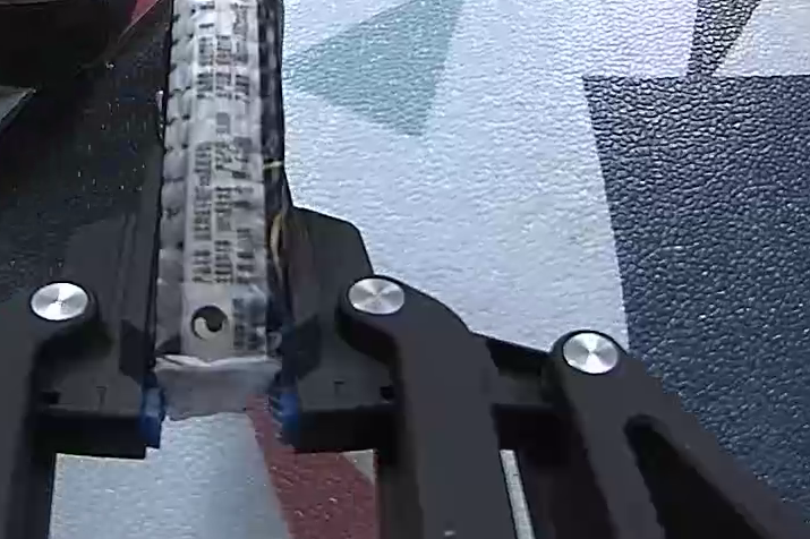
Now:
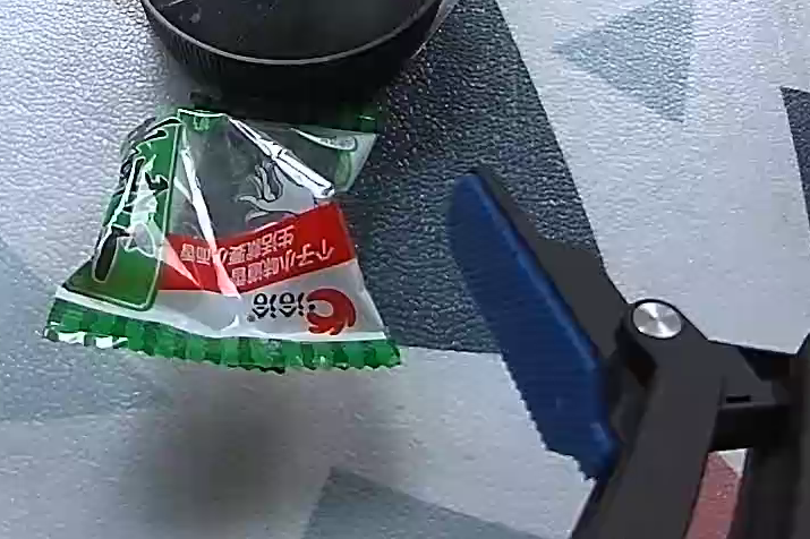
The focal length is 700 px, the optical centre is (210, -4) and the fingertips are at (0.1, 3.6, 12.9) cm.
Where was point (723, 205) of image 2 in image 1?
[471, 231]
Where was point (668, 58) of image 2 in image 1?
[416, 62]
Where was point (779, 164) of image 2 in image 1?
[571, 172]
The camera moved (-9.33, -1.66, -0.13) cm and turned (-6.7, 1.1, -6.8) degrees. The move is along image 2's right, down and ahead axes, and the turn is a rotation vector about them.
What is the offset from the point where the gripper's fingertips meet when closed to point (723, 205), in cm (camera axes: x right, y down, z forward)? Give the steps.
In image 1: (471, 231)
Lens distortion: too large to triangulate
Depth by eye ~ 15.0 cm
Right of the camera ~ 14.3 cm
Down from the camera ~ 5.9 cm
Offset = (right, down, depth) - fingertips = (14.3, 5.9, 15.0) - (0.1, 3.6, 12.9) = (14.2, 2.3, 2.1) cm
Would closing now pinch that exact spot? no
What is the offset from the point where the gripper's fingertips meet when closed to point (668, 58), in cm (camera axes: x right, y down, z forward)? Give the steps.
In image 1: (416, 62)
Lens distortion: too large to triangulate
Depth by eye ~ 18.4 cm
Right of the camera ~ 14.3 cm
Down from the camera ~ 1.9 cm
Offset = (right, down, depth) - fingertips = (14.3, 1.9, 18.4) - (0.1, 3.6, 12.9) = (14.2, -1.7, 5.5) cm
Would closing now pinch that exact spot? no
